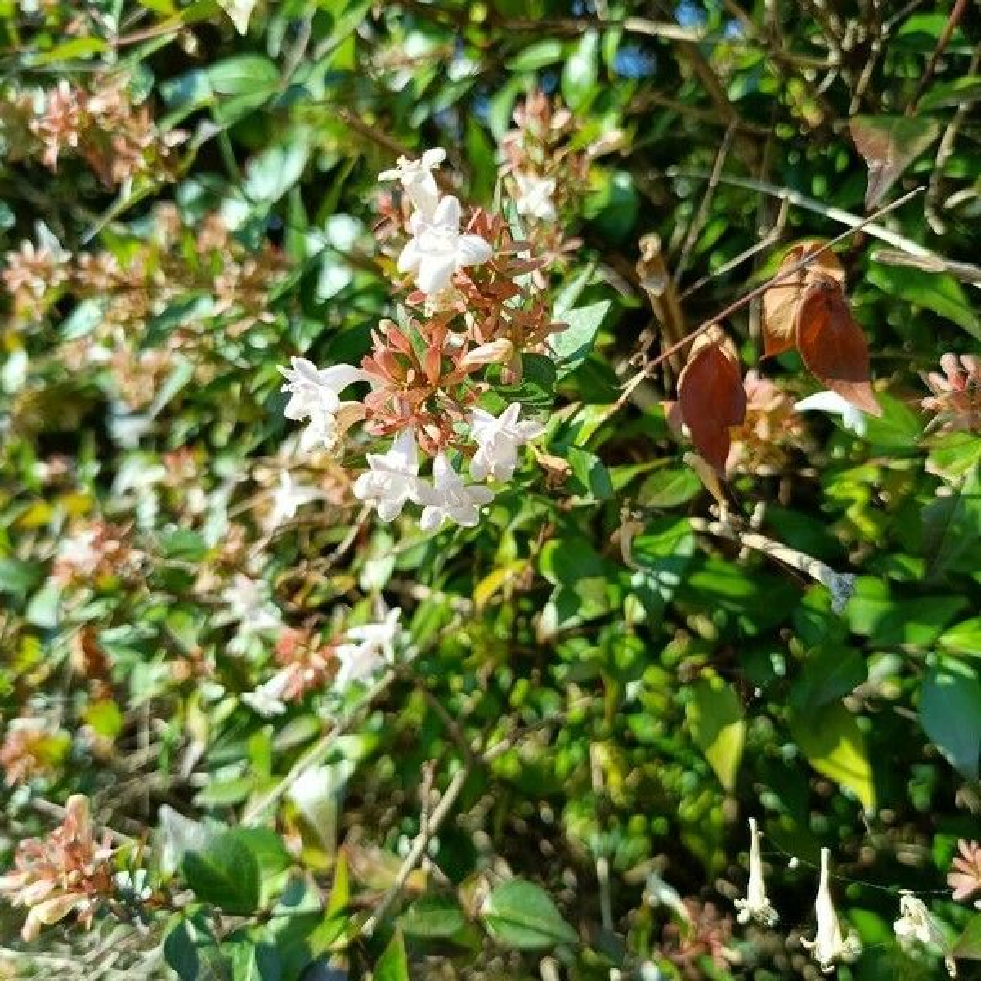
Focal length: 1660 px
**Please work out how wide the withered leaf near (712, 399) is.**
roughly 1.4 cm

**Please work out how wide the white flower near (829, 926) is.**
roughly 1.2 cm

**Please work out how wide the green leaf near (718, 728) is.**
roughly 1.4 cm

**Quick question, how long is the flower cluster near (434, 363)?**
roughly 7.5 cm

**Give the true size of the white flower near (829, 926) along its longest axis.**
roughly 2.8 cm

